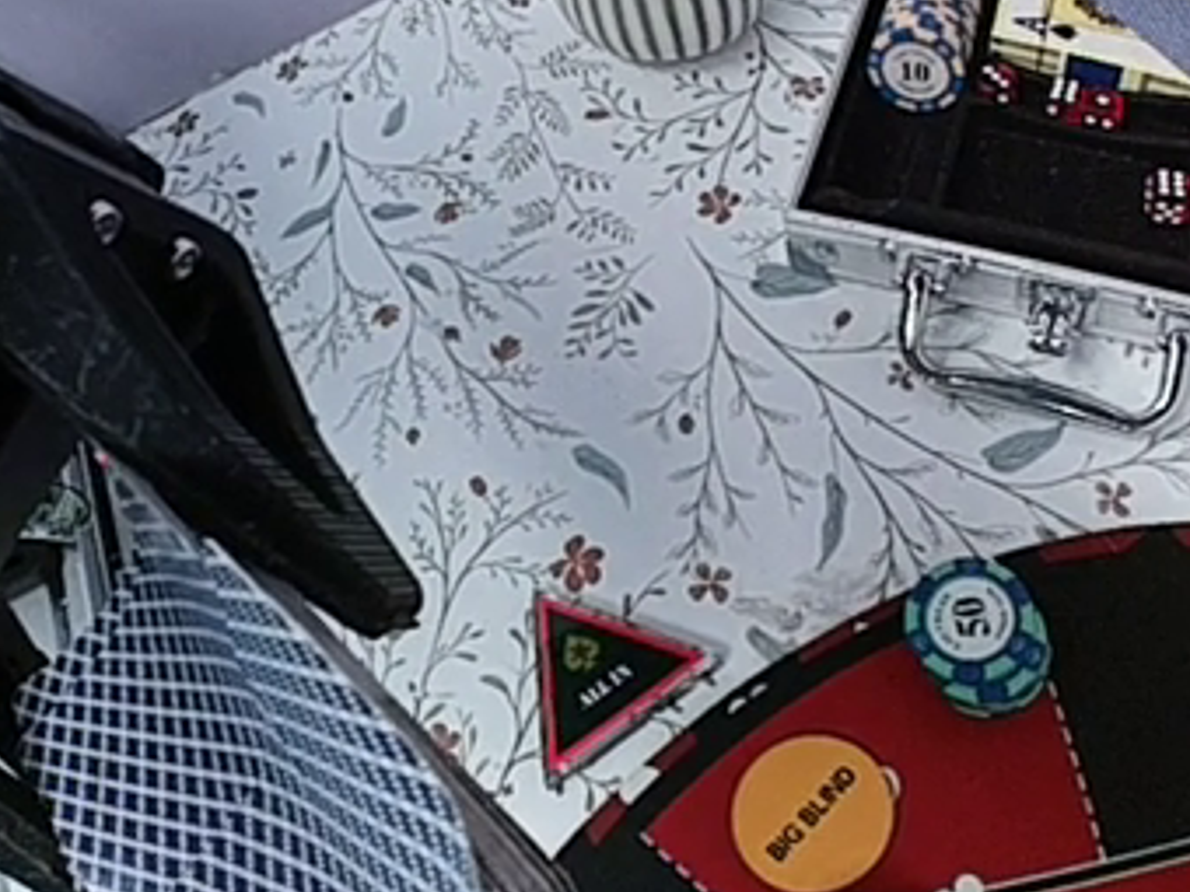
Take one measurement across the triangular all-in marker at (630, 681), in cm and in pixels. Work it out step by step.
Real size ≈ 5.0 cm
Edges: (541, 689), (695, 676)
Size in the image = √((695 − 541)² + (689 − 676)²) = 155 px
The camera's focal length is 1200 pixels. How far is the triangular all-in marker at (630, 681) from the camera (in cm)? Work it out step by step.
Depth = focal length × real size ÷ size in the image = 1200 × 5.0 ÷ 155 = 38.7 cm
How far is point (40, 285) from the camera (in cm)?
13.2
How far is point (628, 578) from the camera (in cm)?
39.4
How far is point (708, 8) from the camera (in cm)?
46.1
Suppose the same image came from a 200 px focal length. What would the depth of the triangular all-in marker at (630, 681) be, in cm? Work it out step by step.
Depth = focal length × real size ÷ size in the image = 200 × 5.0 ÷ 155 = 6.5 cm
